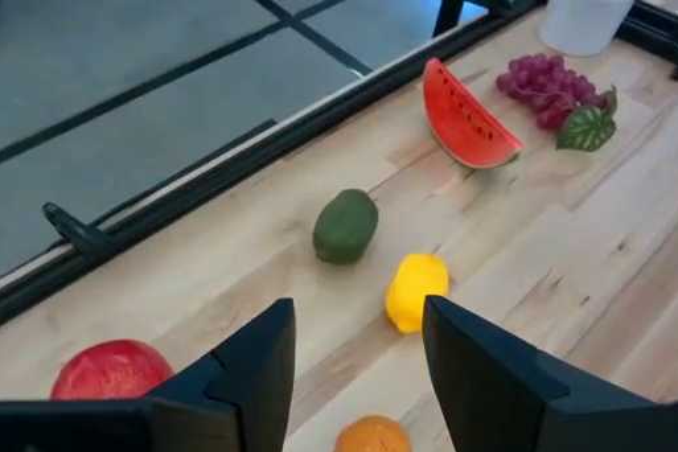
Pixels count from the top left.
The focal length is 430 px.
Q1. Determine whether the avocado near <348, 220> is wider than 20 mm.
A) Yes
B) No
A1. A)

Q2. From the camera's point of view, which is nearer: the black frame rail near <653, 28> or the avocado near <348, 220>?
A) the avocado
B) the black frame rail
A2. A)

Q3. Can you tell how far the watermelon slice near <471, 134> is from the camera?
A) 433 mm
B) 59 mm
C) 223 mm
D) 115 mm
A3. A)

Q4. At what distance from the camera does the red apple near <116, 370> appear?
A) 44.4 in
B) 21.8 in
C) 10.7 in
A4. C)

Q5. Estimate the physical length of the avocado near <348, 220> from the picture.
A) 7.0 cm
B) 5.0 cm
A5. A)

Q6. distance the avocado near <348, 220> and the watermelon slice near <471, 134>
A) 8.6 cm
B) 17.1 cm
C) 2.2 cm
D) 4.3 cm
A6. B)

